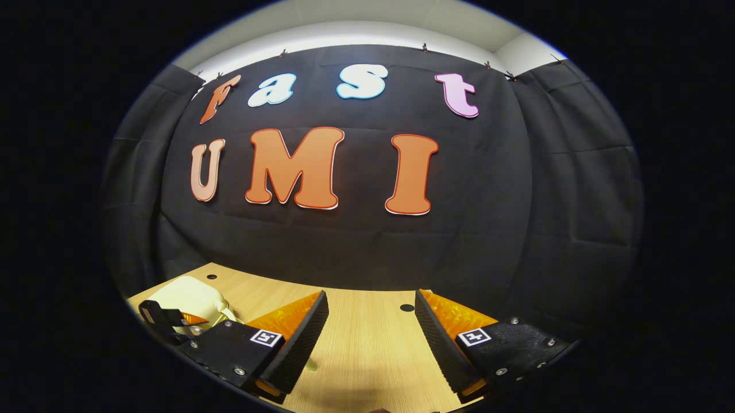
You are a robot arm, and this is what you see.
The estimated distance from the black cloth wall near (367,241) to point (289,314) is 50.8 cm.
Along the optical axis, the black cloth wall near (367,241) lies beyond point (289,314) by 50.4 cm.
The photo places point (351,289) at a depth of 66.2 cm.
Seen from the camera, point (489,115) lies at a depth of 50.0 cm.
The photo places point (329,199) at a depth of 56.4 cm.
